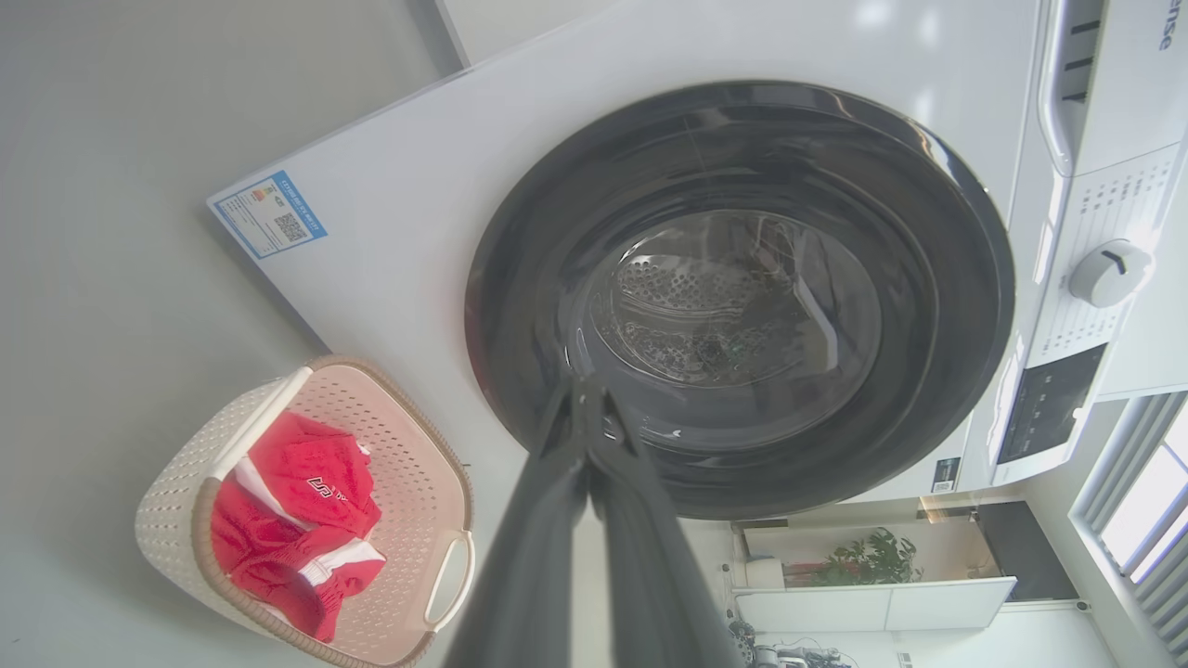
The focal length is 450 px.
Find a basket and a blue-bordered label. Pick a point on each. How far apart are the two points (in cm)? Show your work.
Basket: pixel (340, 392), depth ≈ 49.2 cm
Blue-bordered label: pixel (270, 219), depth ≈ 45.3 cm
Difference in the image plane ≈ 18.8 cm
Depth difference = 49.2 - 45.3 = 3.9 cm
Total distance = √(difference in the image plane² + depth difference²) = √(18.8² + 3.9²) = 19.2 cm
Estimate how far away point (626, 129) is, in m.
0.319
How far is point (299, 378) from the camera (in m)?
0.379
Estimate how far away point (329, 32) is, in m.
0.695
